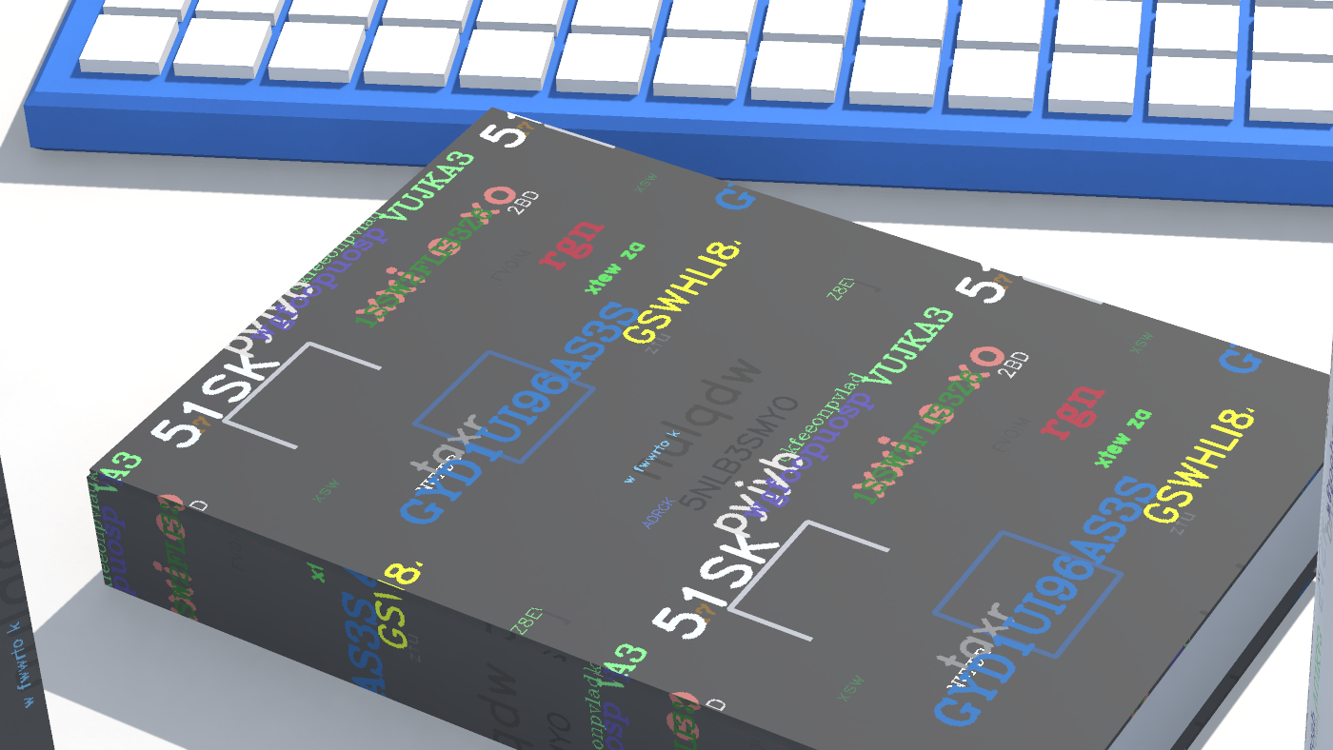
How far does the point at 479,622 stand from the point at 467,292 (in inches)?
3.46

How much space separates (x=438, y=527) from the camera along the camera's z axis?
67.8 centimetres

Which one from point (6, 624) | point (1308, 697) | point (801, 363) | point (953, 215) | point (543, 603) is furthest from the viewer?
point (953, 215)

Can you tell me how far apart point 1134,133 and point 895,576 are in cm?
14.8

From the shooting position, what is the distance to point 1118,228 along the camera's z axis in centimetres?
77.8

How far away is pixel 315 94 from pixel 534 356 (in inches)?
4.36

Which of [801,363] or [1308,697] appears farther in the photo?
[801,363]

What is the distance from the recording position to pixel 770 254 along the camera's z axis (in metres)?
0.734

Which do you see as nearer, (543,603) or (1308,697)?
(1308,697)

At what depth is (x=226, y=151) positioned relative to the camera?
806 mm

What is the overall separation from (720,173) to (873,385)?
0.102 m

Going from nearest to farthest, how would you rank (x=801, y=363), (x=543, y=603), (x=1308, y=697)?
(x=1308, y=697)
(x=543, y=603)
(x=801, y=363)

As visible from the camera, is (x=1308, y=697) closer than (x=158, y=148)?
Yes

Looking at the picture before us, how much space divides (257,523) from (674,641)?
3.00 inches

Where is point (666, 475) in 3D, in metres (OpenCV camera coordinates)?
(0.000, 0.017, 0.687)

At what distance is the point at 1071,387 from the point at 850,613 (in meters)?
0.069

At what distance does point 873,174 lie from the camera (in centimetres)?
78.8

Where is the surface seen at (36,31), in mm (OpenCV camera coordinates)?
(-130, -71, 849)

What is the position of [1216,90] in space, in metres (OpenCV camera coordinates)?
(0.105, -0.054, 0.783)

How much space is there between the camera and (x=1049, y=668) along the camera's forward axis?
2.115 feet

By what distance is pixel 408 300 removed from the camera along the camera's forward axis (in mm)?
728

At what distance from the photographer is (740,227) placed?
74.1 centimetres

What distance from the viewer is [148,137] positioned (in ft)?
2.647
